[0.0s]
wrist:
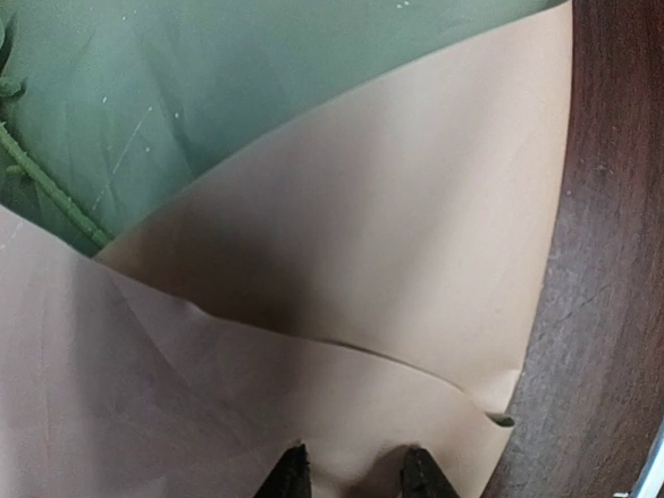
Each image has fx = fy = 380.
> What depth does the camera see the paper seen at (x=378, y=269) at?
approx. 9.0 centimetres
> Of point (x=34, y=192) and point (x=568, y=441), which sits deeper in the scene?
point (x=34, y=192)
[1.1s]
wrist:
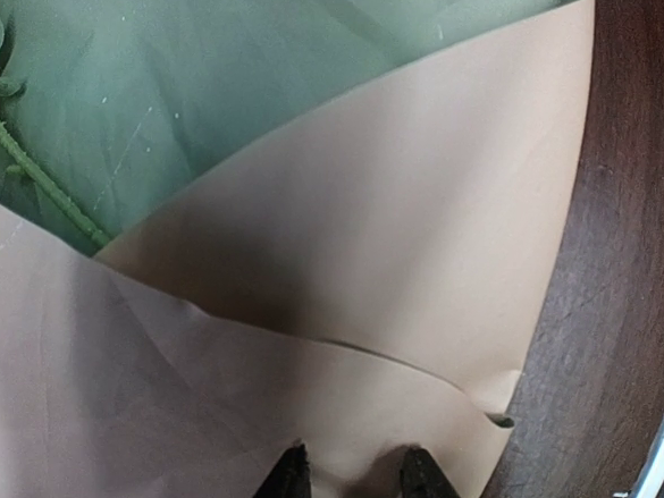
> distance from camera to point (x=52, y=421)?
approx. 10.1 centimetres
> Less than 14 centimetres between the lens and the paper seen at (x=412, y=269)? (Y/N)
Y
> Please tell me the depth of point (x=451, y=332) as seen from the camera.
approx. 8.9 centimetres
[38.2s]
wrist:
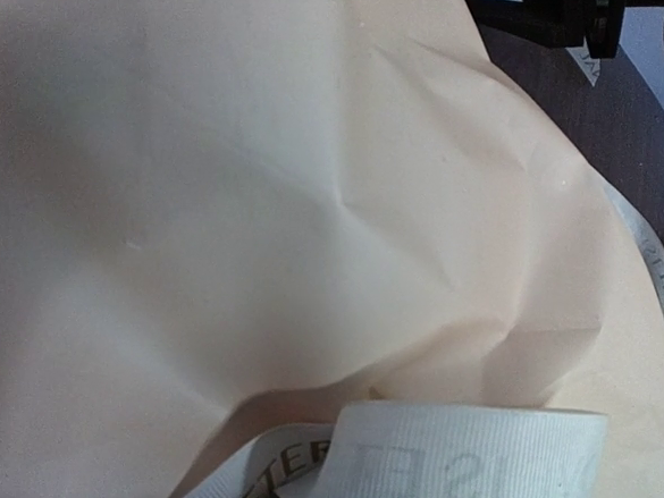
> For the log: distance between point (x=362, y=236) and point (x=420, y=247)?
approx. 1.5 centimetres
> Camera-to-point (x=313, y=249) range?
approx. 8.7 centimetres
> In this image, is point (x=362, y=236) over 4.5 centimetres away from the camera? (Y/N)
Y
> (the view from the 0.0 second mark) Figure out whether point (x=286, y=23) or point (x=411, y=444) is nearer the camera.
point (x=411, y=444)
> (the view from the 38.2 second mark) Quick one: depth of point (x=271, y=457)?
approx. 7.0 centimetres
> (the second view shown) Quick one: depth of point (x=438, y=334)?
approx. 8.9 centimetres
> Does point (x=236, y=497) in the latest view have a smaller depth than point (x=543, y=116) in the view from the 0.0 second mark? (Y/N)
Y
